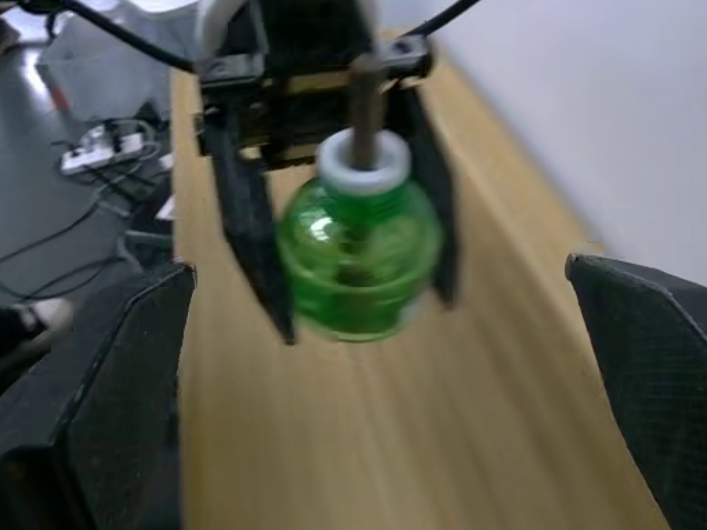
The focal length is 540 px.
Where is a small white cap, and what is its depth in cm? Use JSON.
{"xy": [336, 171], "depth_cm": 13.3}
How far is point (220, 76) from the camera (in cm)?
15.5
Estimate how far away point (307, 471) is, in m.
0.27
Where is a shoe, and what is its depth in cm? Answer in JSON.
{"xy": [49, 318], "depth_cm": 106.3}
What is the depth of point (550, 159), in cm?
44.6
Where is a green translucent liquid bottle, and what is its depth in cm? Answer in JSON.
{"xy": [358, 233], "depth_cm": 13.8}
